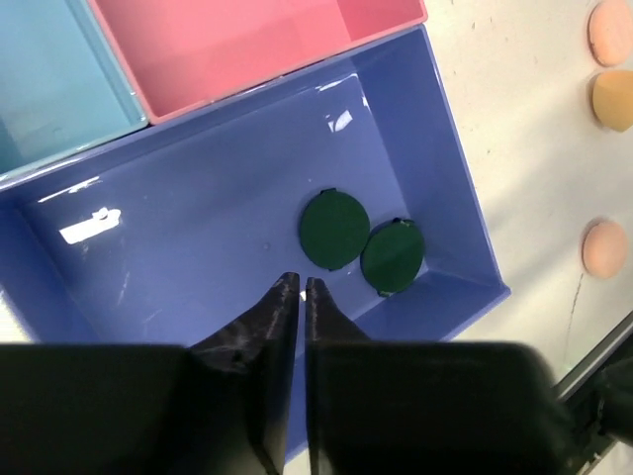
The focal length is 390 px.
Suppose a bug flipped the camera feed horizontally. Would the peach egg-shaped sponge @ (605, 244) then show up to the right or left of the dark green disc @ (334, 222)? -> left
With focus locked on the peach egg-shaped sponge, does the dark green disc sit in front of the focus or behind the focus? -> in front of the focus
In the OpenGL convention, where the camera looks down the negative z axis, which object has the more negative z value, the dark green disc or the peach egg-shaped sponge? -> the peach egg-shaped sponge
With the camera's leftward direction counted as positive, is the sideways correction the gripper needs to line up with the peach egg-shaped sponge negative or positive? -> negative
